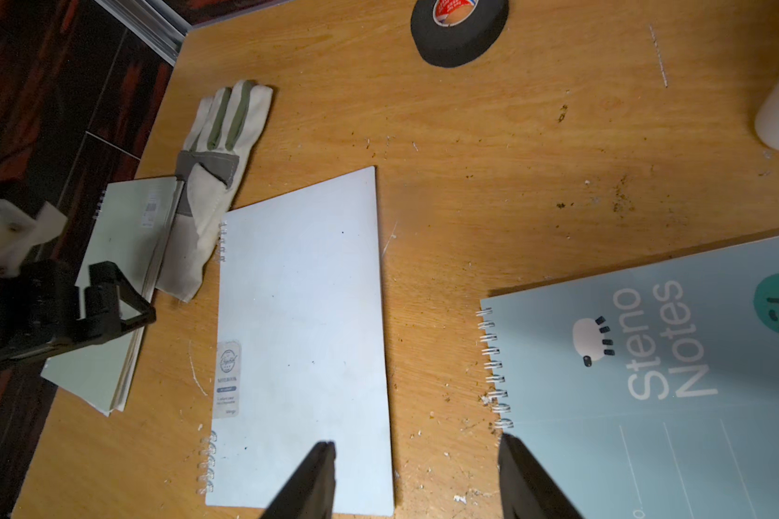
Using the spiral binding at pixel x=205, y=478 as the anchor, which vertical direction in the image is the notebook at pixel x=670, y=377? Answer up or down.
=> up
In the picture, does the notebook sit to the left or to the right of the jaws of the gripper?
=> right
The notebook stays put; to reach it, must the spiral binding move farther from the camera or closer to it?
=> closer
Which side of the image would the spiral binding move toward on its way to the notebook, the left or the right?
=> right
